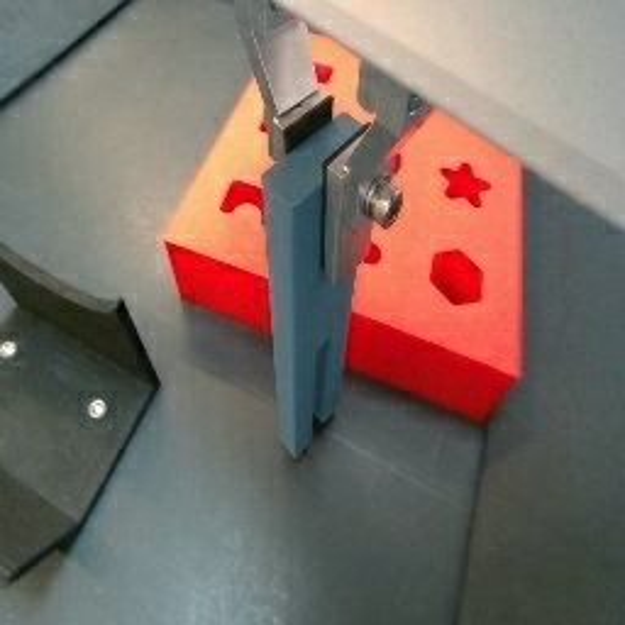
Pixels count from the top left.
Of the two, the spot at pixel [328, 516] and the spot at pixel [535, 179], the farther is the spot at pixel [535, 179].
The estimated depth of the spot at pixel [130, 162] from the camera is 354 millimetres.
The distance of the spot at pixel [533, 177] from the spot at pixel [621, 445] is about 220 millimetres.
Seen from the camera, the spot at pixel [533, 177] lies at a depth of 348 millimetres.
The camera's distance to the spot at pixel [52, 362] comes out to 256 millimetres.
